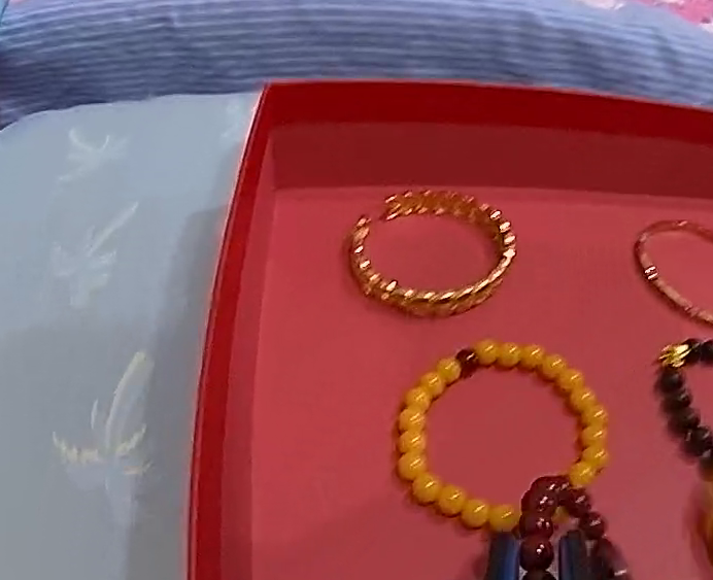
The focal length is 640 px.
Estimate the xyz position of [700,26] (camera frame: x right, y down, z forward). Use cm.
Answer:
(20.7, -18.2, 34.4)

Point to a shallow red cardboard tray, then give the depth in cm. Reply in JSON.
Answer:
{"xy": [226, 376], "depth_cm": 15.3}

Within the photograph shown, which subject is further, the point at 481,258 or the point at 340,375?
the point at 481,258

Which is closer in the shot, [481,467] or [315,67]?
[481,467]

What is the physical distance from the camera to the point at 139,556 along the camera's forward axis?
155mm

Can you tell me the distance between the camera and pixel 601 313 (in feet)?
0.684

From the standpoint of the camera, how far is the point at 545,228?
0.784ft

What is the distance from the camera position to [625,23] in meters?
0.327

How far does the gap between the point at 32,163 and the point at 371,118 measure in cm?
18.0

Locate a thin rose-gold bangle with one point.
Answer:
(706, 278)

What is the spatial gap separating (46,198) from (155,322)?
10.7cm

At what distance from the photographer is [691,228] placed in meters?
0.239

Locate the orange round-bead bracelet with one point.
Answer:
(501, 437)

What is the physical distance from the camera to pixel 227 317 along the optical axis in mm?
158

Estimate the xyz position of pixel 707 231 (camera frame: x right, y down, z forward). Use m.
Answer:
(0.145, -0.029, 0.237)

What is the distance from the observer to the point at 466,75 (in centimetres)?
35.0

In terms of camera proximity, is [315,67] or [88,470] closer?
[88,470]

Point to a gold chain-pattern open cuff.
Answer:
[434,266]

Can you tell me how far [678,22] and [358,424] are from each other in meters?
0.330

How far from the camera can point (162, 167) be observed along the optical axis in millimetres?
275

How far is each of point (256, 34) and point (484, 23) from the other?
128mm
